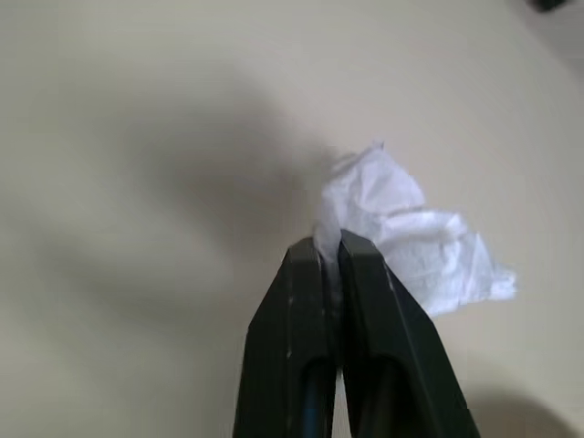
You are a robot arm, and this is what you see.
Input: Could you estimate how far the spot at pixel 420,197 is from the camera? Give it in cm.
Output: 11.5 centimetres.
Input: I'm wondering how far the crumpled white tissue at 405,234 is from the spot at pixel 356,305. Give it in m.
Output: 0.050 metres.
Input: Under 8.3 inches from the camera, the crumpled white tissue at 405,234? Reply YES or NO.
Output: YES.
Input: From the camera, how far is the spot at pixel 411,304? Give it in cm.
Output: 6.7 centimetres.
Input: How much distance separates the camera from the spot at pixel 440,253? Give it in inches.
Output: 4.2 inches.
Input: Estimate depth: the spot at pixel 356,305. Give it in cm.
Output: 6.5 centimetres.
